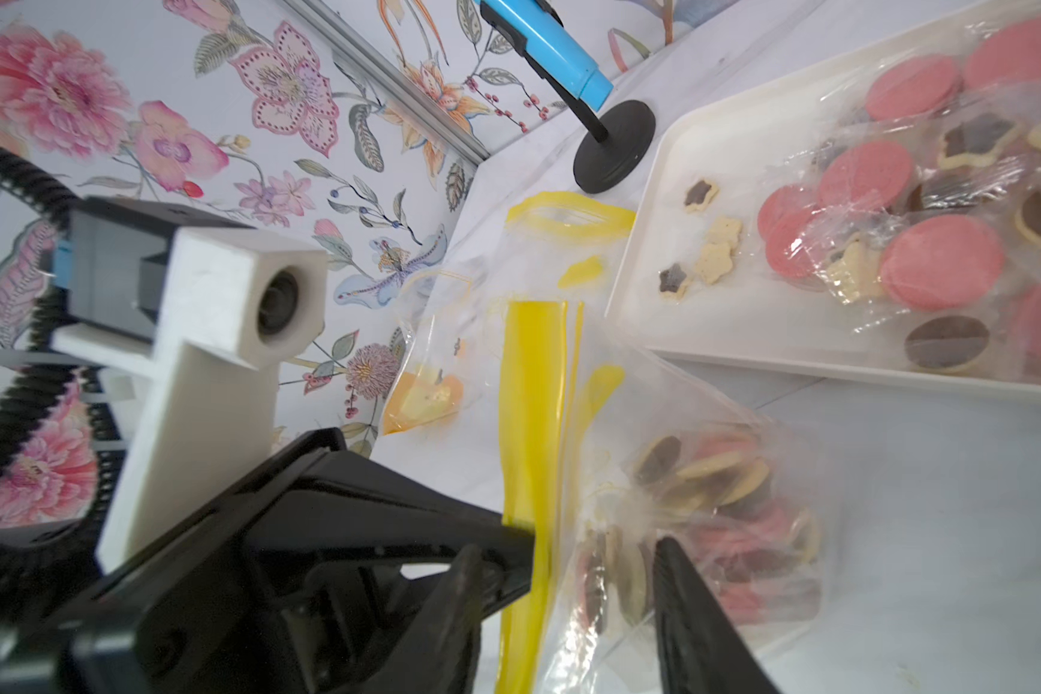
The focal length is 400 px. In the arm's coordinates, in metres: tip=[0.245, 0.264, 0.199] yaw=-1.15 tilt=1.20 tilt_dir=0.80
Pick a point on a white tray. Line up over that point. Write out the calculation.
White tray: at (749, 321)
Where the gripper would land: (805, 608)
Error right in the image ~ 0.014 m (measured in the arm's xy plane; from this camera angle, the point appears left of the landing spot)
Error up in the image ~ 0.159 m
Image right, in the arm's axes = (cos(yaw), sin(yaw)) = (cos(-1.15), sin(-1.15)) = (0.408, -0.913)
Image up, in the arm's axes = (-sin(yaw), cos(yaw)) = (0.913, 0.408)
Move = error right * image right + error up * image up = 0.014 * (0.408, -0.913) + 0.159 * (0.913, 0.408) = (0.151, 0.052) m
New position = tip + move = (0.245, 0.264) + (0.151, 0.052) = (0.396, 0.316) m
Distance to move = sqrt(0.151**2 + 0.052**2) = 0.160 m
Already lined up (within 0.02 m)? 0.160 >= 0.02, so no
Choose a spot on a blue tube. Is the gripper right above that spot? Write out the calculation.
Blue tube: at (553, 48)
Where the gripper would land: (805, 608)
Error right in the image ~ -0.039 m
Error up in the image ~ 0.367 m
Image right, in the arm's axes = (cos(yaw), sin(yaw)) = (cos(-1.15), sin(-1.15)) = (0.408, -0.913)
Image up, in the arm's axes = (-sin(yaw), cos(yaw)) = (0.913, 0.408)
Move = error right * image right + error up * image up = -0.039 * (0.408, -0.913) + 0.367 * (0.913, 0.408) = (0.319, 0.185) m
New position = tip + move = (0.245, 0.264) + (0.319, 0.185) = (0.564, 0.449) m
Distance to move = sqrt(0.319**2 + 0.185**2) = 0.369 m
Lined up (within 0.02 m)? 0.369 >= 0.02, so no
